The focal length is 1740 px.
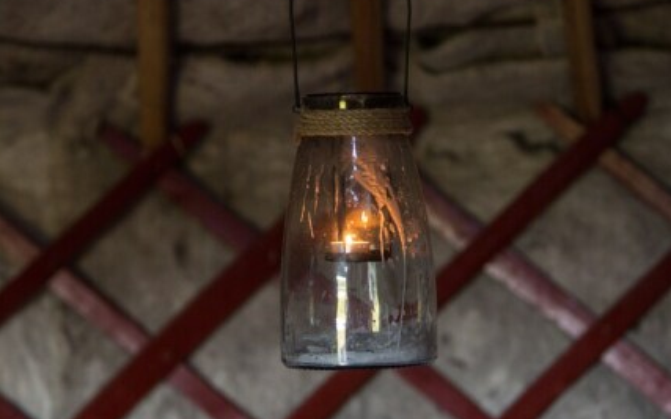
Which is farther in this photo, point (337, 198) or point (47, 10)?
point (47, 10)

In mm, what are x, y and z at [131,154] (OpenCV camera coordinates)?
(-289, -78, 2459)

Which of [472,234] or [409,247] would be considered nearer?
[409,247]

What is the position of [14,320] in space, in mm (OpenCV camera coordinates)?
(-454, 158, 2452)

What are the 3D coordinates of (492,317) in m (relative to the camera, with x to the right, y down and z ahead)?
(0.22, 0.15, 2.42)

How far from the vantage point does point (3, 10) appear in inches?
95.9

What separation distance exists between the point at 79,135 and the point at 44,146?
53mm

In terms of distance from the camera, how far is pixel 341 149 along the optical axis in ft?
4.97

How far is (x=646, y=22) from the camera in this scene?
240 cm

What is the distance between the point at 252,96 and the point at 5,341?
494 mm

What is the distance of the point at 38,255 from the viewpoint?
2.43 metres

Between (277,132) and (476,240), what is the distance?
1.08ft

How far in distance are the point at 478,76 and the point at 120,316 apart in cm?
61

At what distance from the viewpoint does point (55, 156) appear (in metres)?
2.48

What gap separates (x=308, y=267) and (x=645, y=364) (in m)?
0.97

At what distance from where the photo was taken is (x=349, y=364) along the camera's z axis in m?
1.52

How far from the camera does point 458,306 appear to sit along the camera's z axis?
7.96 feet

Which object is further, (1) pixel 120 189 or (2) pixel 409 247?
(1) pixel 120 189

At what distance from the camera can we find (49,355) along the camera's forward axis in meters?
2.46

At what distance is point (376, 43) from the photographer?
2360 mm

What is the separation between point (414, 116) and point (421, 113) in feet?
0.08
